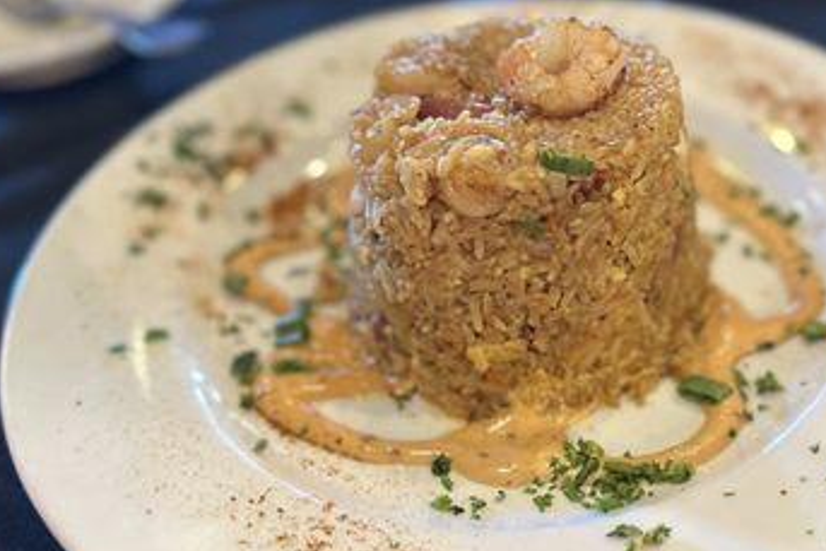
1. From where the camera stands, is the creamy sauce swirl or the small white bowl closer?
the creamy sauce swirl
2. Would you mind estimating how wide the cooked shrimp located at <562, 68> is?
0.036 meters
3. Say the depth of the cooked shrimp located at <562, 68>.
0.501 meters
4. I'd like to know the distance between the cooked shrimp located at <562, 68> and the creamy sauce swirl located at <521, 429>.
0.108 meters
